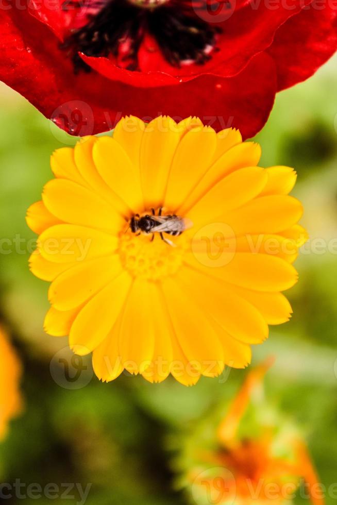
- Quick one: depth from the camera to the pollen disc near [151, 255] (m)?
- About 0.149 metres
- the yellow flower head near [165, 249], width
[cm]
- About 4.4 centimetres
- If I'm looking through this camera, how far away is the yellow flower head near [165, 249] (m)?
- About 0.150 metres
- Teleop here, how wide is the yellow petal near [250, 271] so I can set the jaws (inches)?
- About 0.2 inches
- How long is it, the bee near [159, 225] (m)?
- About 0.010 metres
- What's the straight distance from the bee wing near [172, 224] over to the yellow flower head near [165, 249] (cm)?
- About 0.6 centimetres
